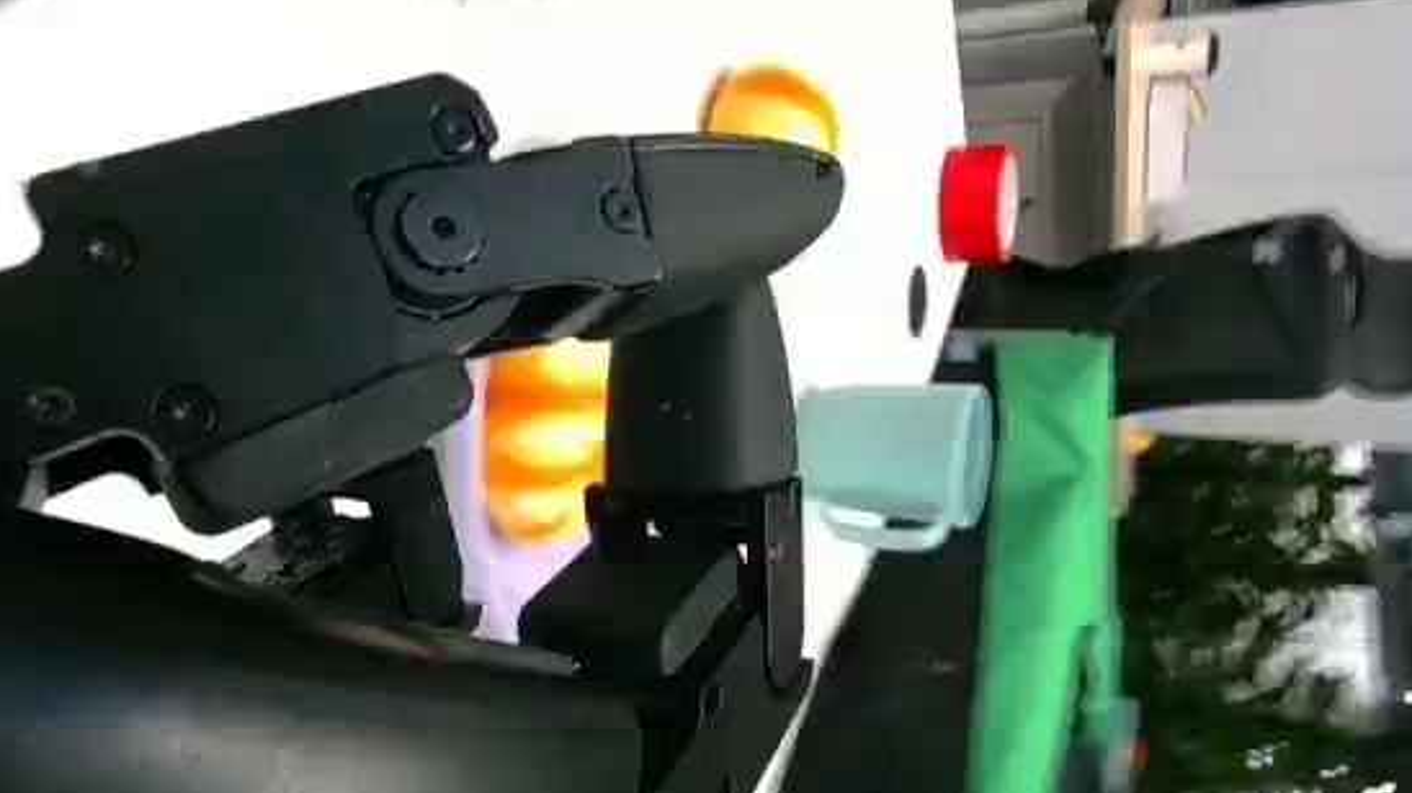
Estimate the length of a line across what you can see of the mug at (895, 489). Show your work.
Actual span ≈ 8.9 cm
Edges: (895, 387), (895, 549)
Apparent span = 549 − 387 = 162 px
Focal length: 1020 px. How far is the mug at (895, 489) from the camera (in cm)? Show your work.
Distance from the camera = focal length × actual span / apparent span = 1020 × 8.9 / 162 = 56.0 cm
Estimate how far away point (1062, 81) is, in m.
1.743
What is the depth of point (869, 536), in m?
0.533
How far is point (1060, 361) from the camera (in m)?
1.162
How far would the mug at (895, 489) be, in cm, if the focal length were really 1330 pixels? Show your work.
Distance from the camera = focal length × actual span / apparent span = 1330 × 8.9 / 162 = 73.1 cm
